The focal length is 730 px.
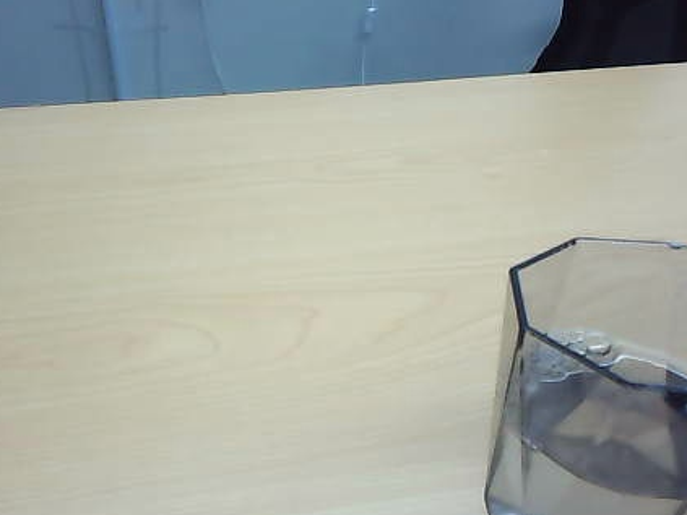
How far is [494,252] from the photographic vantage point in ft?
1.452

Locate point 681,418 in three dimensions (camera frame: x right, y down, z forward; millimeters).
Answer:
(80, 38, 176)

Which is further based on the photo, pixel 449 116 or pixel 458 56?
pixel 458 56

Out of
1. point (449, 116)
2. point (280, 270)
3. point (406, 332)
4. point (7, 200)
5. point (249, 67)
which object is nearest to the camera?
point (406, 332)

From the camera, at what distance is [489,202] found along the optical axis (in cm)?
50.3

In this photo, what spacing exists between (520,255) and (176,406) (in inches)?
8.91

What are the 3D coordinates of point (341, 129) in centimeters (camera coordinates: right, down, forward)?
(-0.2, -10.6, 62.0)

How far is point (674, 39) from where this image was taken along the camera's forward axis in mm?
1356

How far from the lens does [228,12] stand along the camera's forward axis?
1.773 metres

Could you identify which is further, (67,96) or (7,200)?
(67,96)

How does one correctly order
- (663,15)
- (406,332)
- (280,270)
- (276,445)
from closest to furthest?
(276,445), (406,332), (280,270), (663,15)

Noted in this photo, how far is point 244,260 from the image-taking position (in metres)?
0.429

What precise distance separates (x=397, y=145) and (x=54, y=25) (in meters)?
1.369

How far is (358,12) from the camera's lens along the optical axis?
184.1cm

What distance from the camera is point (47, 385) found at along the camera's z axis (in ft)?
1.077

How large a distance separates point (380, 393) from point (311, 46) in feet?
5.361

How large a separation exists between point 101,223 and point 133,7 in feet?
4.601

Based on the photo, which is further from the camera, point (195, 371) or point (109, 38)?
point (109, 38)

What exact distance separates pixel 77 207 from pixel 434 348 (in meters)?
0.265

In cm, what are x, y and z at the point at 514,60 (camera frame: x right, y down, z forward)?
(44.1, -50.8, 198.1)

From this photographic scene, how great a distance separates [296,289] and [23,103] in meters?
1.580

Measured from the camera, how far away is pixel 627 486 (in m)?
0.196

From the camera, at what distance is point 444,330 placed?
0.373m
